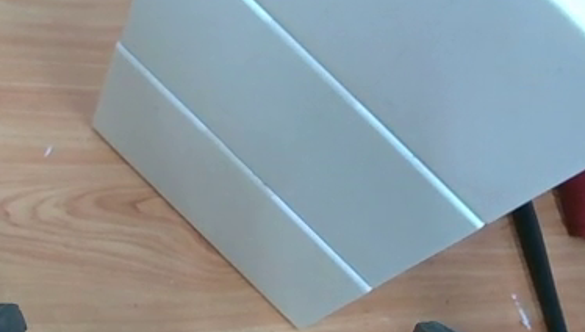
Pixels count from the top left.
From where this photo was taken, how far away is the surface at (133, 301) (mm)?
351 millimetres
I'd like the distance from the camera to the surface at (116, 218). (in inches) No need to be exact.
15 inches
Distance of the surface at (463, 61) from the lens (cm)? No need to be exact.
22 centimetres
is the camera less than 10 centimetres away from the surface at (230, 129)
No
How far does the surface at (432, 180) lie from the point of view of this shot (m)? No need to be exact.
0.26 metres
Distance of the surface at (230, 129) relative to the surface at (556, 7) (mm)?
152 millimetres
